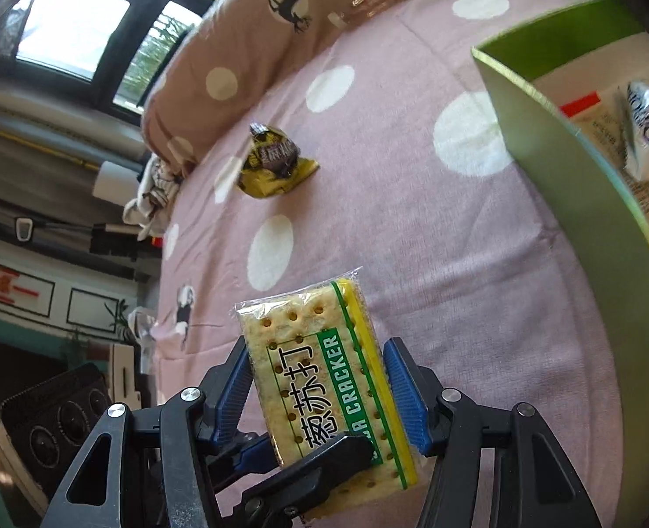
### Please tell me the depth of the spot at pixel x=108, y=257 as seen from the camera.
108.4 centimetres.

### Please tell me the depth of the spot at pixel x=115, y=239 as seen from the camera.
103.0 centimetres.

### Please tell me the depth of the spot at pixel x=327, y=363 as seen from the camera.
10.5 centimetres.

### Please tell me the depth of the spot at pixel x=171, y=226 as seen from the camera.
48.9 centimetres.

